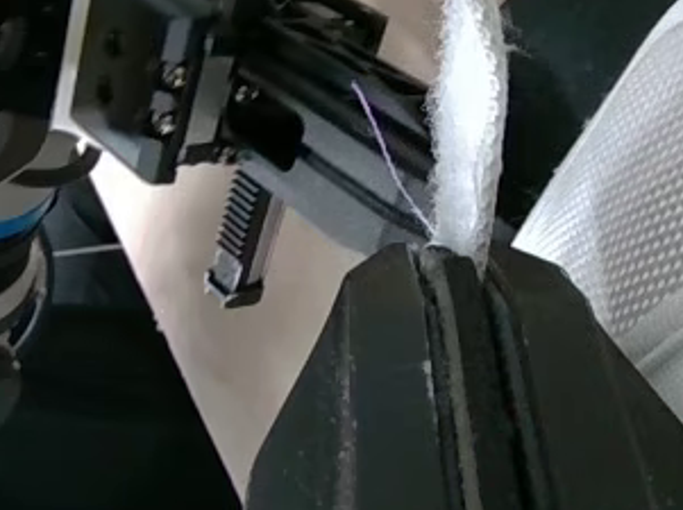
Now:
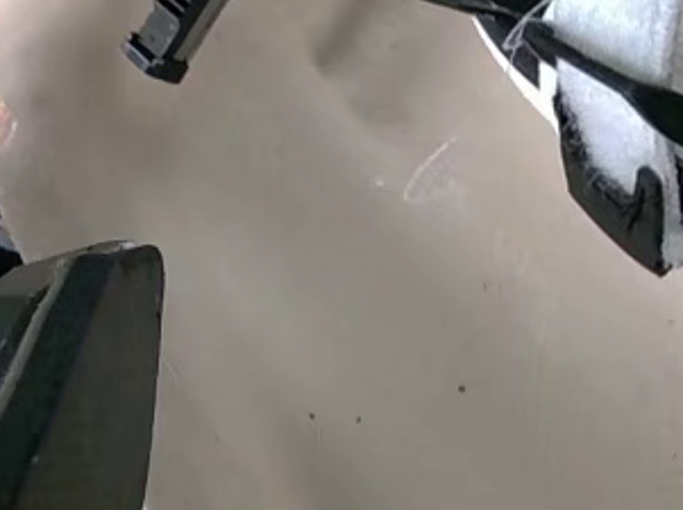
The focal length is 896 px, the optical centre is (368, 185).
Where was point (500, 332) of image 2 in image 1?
out of view
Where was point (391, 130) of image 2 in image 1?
hidden
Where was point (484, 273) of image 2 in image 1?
hidden
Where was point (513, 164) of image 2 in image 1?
hidden
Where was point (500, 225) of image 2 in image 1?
hidden
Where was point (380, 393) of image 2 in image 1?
out of view
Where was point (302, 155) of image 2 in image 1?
hidden
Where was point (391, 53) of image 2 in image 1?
hidden
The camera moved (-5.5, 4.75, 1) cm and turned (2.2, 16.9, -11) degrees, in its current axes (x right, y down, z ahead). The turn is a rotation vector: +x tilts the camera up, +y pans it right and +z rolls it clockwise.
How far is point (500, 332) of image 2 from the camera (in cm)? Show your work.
Match in image 1: out of view, so can't triangulate
Depth ~ 17.1 cm
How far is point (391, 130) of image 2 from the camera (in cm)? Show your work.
Match in image 1: hidden, so can't triangulate
Depth ~ 20.0 cm
